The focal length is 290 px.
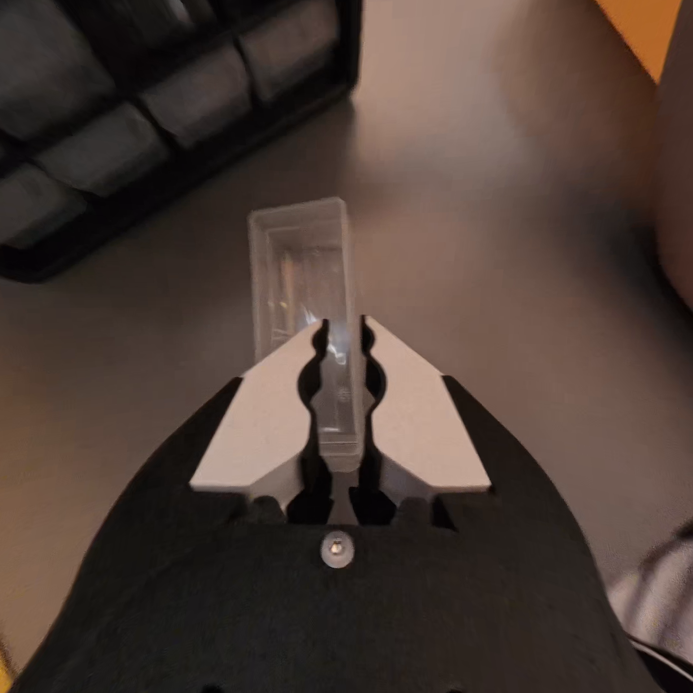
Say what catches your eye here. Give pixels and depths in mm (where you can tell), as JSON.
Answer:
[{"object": "clear plastic drawer", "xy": [300, 270]}, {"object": "black cabinet", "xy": [112, 112], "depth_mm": 145}, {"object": "grey table", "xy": [487, 187], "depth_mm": 210}]

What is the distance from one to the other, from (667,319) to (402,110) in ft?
0.790

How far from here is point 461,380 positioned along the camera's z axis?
93 millimetres

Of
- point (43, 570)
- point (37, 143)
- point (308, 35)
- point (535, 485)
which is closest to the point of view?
point (535, 485)

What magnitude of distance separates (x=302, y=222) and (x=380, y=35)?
0.596 ft

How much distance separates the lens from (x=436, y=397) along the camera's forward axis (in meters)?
0.089

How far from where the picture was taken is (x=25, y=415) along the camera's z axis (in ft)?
0.644

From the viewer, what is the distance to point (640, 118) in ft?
0.704

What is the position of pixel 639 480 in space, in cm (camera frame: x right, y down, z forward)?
(19.6, 9.0, 19.5)

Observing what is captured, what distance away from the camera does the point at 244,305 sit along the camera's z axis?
0.665 ft

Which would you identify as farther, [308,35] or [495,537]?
[308,35]

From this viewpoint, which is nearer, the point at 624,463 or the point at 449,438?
the point at 449,438

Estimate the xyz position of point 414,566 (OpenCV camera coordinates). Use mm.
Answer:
(11, 37, 49)

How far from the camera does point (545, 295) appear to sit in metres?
0.205

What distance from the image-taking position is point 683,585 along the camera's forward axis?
0.681 feet

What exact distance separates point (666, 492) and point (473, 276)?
0.193 metres

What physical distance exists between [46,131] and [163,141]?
0.053m

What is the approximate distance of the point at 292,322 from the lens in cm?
18.1
